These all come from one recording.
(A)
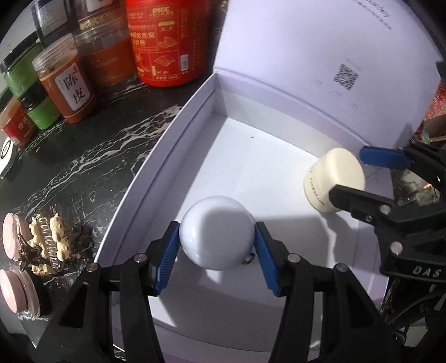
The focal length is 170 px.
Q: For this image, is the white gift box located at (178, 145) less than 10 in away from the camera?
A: Yes.
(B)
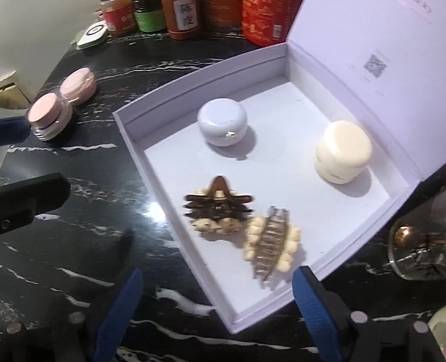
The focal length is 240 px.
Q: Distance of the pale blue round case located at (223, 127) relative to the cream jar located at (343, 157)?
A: I'd say 4.6 in.
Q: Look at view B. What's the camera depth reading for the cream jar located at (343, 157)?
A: Roughly 7.8 in from the viewpoint.
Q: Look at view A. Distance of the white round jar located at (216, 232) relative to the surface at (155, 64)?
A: ~8.1 in
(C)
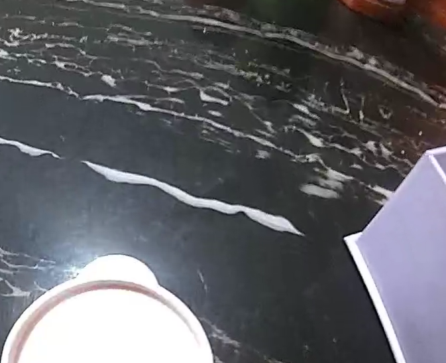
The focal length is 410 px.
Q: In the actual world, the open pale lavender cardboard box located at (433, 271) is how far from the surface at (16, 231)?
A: I'd say 6.0 in.
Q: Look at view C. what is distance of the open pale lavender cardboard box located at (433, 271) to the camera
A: Maybe 4.8 in.
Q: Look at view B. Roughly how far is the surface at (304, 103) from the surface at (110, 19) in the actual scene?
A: Best guess: 15.3 in.
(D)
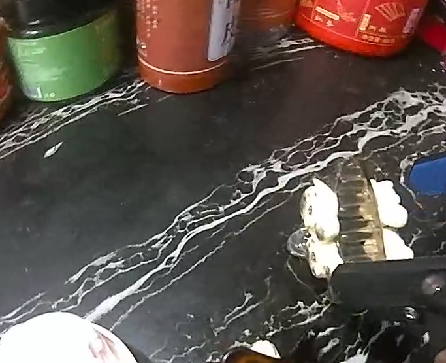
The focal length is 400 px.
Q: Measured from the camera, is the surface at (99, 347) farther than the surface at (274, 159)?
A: No.
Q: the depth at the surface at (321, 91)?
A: Approximately 10.4 in.
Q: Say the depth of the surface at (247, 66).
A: Its depth is about 10.8 in.
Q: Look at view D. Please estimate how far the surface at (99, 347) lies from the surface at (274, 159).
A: ~5.4 in
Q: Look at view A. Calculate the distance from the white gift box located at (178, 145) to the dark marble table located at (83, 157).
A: Somewhere around 5.2 in.
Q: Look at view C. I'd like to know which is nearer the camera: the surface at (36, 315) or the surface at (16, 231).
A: The surface at (36, 315) is closest.
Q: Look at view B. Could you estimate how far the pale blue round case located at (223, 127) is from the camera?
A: 9.0 in or so.
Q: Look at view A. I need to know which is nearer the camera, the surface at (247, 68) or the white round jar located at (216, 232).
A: The white round jar located at (216, 232) sits closer.
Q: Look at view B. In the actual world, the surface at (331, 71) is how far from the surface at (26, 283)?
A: It comes to 17.5 in.
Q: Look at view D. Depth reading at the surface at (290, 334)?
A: Approximately 6.3 in.
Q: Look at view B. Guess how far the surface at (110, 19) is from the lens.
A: Maybe 13.6 in.
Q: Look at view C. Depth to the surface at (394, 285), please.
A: Around 5.5 in.
